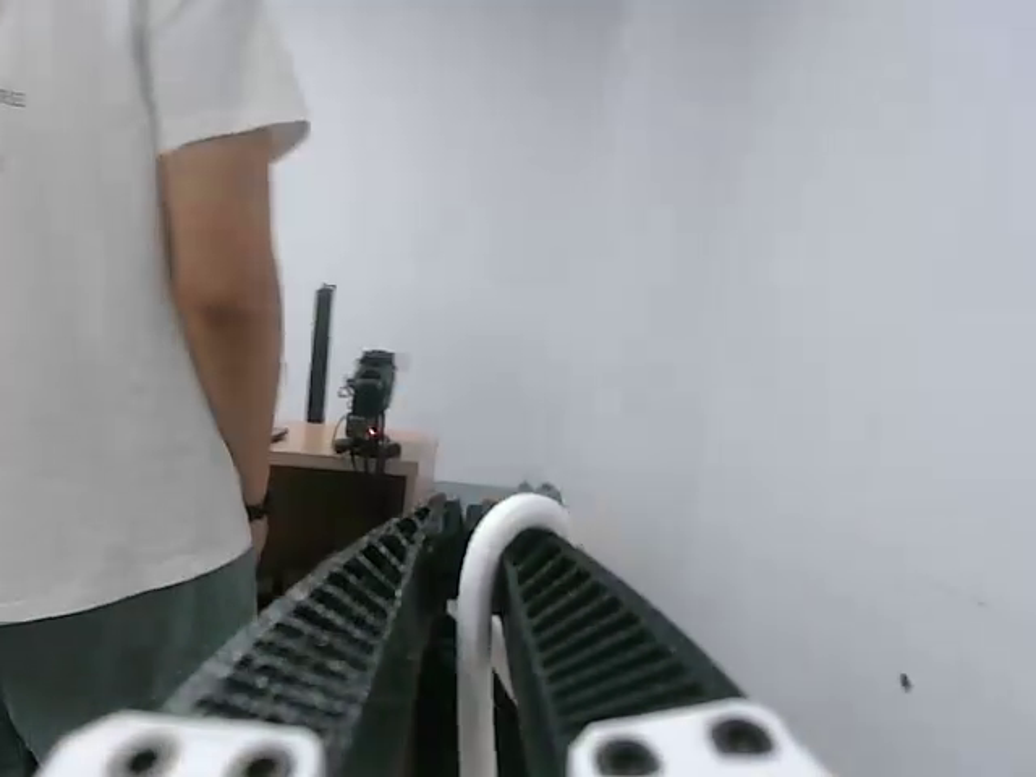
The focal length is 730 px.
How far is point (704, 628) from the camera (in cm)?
119.8
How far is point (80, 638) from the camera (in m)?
0.586
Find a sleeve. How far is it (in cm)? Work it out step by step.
Position in the image: (220, 73)
Edge pixels: (149, 78), (295, 78)
Apparent span = 295 − 149 = 146 px
Real span ≈ 10.8 cm
Depth = focal length × real span ÷ apparent span = 730 × 10.8 ÷ 146 = 54.0 cm
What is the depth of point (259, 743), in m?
0.072
